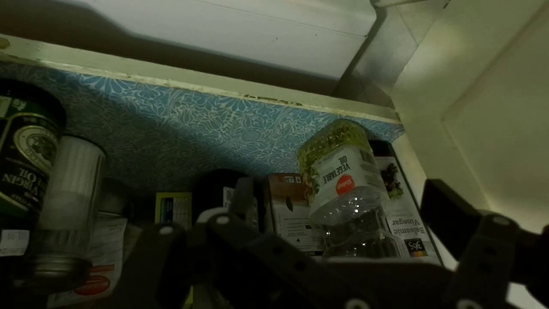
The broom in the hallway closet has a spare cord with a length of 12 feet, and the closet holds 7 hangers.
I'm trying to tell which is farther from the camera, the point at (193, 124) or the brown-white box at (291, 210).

brown-white box

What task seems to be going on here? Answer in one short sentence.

The gripper seems to be picking up or putting away a bottle among stored pantry items.

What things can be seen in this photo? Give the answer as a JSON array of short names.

["vegetable oil bottle", "vinegar container", "dark oil container", "clear cylindrical container", "yellow box", "brown and white box", "blue patterned liner", "black gripper"]

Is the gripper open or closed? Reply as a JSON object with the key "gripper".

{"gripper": "open"}

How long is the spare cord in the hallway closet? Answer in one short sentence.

The spare cord is 12 feet long.

